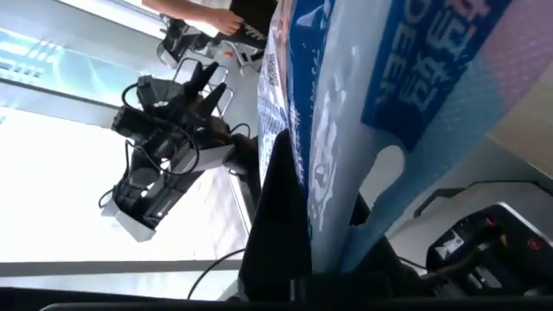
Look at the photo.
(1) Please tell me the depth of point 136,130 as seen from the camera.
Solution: roughly 573 mm
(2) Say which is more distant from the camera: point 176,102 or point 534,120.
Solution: point 176,102
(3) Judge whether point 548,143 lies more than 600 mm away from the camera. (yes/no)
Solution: no
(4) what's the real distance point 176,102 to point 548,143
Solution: roughly 618 mm
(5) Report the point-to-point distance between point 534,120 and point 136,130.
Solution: roughly 671 mm
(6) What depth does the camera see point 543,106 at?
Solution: roughly 383 mm
